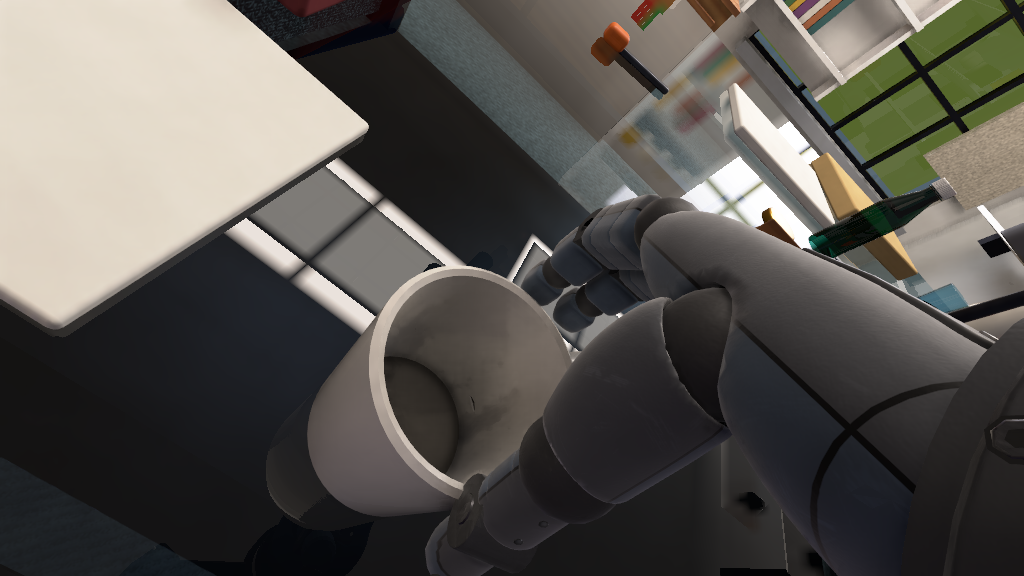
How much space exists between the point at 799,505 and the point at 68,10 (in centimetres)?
30.5

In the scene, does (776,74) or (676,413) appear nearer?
(676,413)

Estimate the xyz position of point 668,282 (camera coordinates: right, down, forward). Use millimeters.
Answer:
(32, -1, 86)

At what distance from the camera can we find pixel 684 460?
7.2cm

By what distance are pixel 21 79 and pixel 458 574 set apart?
24.0 centimetres

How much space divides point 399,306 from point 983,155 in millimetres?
4524

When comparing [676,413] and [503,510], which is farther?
[503,510]

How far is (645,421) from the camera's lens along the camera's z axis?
69 mm

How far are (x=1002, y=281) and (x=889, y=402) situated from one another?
427.9cm

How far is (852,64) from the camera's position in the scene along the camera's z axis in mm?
2743

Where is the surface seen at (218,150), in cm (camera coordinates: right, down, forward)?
(-13.7, -6.4, 19.5)

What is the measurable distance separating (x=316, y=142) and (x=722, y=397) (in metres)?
0.238

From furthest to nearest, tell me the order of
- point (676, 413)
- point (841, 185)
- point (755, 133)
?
point (841, 185) > point (755, 133) > point (676, 413)

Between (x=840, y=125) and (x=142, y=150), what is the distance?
13.909 ft

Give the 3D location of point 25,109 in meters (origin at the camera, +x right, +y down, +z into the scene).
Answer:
(-0.184, -0.068, 0.159)

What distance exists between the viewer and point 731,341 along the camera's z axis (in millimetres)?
62

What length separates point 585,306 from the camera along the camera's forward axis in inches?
6.80

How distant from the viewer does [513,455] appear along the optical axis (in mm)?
98

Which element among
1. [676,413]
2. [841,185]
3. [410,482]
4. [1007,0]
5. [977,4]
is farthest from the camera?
[977,4]

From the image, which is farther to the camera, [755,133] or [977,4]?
[977,4]

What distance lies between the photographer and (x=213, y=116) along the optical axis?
0.201m

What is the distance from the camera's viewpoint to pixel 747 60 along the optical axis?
3.025 metres

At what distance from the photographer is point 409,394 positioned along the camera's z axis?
0.648 ft
